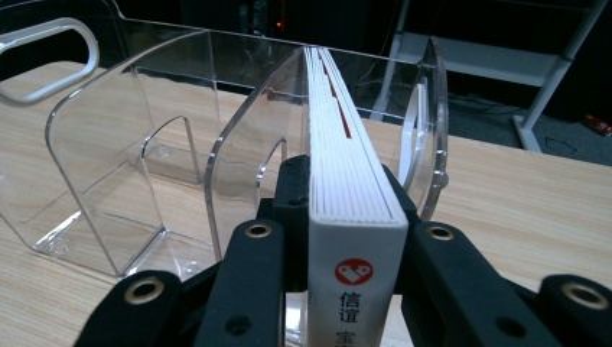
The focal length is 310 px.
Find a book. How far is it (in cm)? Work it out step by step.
Location: (354, 208)
Edges: (308, 197), (396, 197)
Apparent size = 396 - 308 = 88 px
Actual size ≈ 1.9 cm
Distance from the camera = focal length * actual size / apparent size = 310 * 1.9 / 88 = 6.7 cm
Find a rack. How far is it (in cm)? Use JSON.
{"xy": [129, 166], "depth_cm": 19.2}
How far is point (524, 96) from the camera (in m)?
1.69
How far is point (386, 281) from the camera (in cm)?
6.9
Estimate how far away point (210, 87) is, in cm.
25.1
